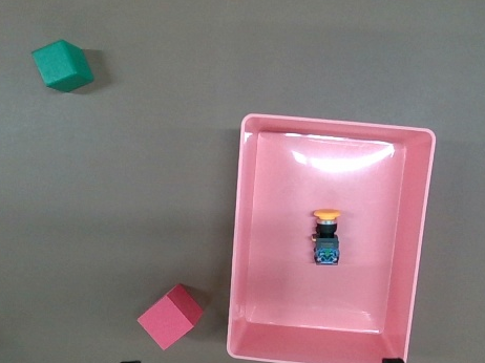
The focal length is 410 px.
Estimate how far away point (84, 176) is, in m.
0.616
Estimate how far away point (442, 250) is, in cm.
61.2
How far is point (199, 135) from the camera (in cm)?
60.2
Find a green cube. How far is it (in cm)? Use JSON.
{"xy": [61, 62], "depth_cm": 54.5}
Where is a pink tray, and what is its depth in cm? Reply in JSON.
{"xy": [299, 312], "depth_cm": 63.4}
